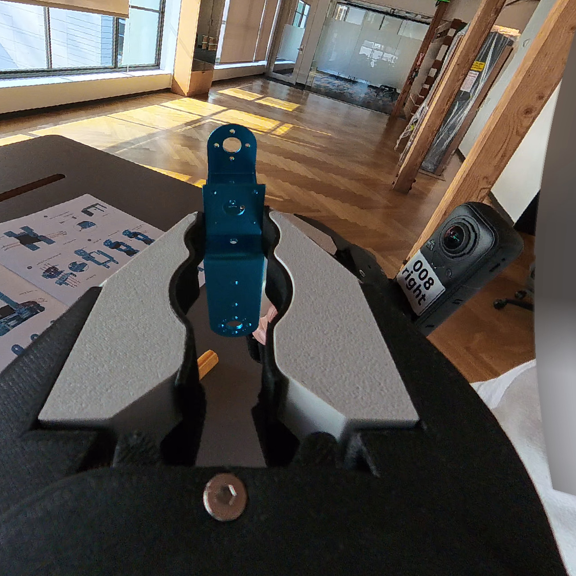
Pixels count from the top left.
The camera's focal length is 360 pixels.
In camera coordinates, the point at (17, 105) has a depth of 123.6 inches.
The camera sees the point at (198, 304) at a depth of 17.9 inches.
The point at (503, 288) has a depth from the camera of 128.5 inches.
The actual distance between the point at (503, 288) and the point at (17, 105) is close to 192.4 inches.
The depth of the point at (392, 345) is 3.3 inches.
